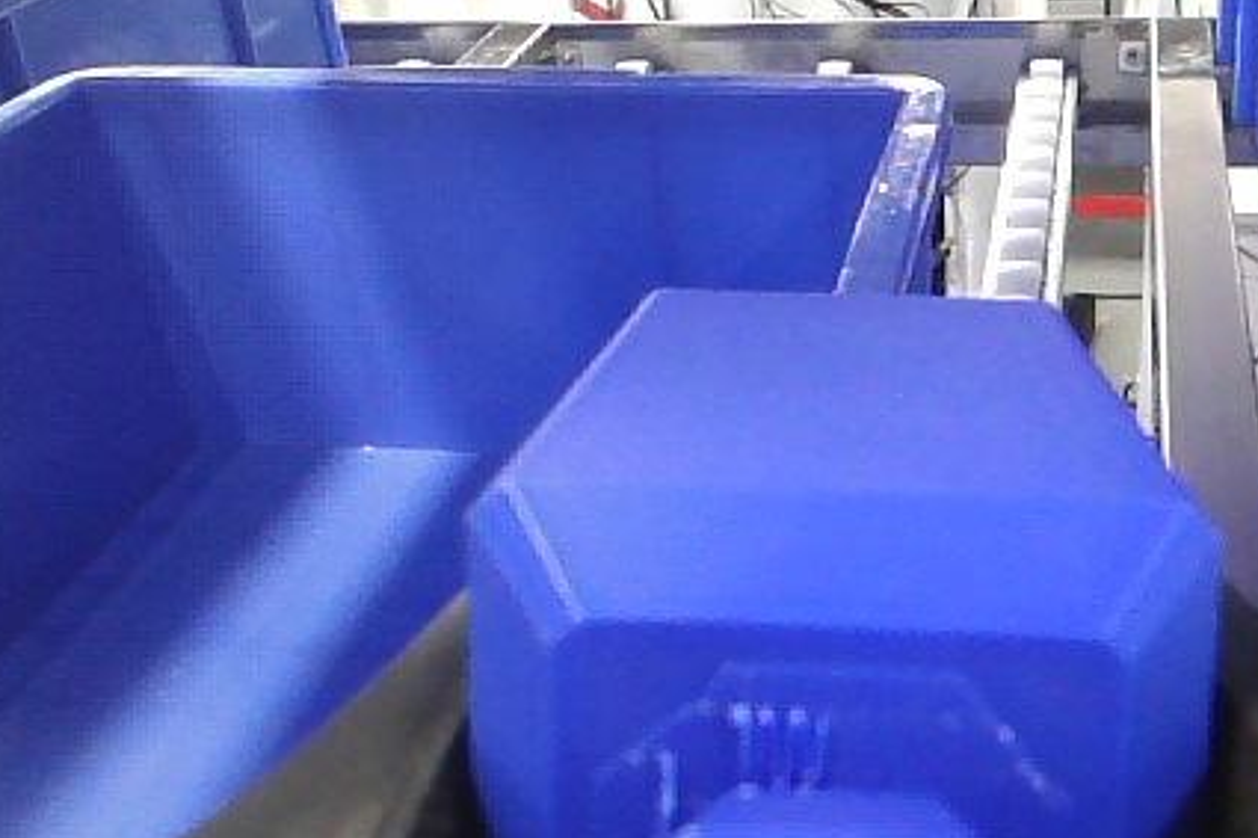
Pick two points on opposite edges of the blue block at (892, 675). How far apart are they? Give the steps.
Real span ≈ 4.4 cm
Edges: (475, 675), (1212, 675)
Span in the image = 1212 - 475 = 737 px
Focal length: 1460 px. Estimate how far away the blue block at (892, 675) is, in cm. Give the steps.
Depth = focal length · real span / span in the image = 1460 · 4.4 / 737 = 8.7 cm
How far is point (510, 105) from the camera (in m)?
0.55
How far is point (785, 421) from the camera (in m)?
0.10
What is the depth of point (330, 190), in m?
0.58
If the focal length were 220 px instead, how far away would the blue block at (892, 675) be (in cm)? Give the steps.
Depth = focal length · real span / span in the image = 220 · 4.4 / 737 = 1.3 cm
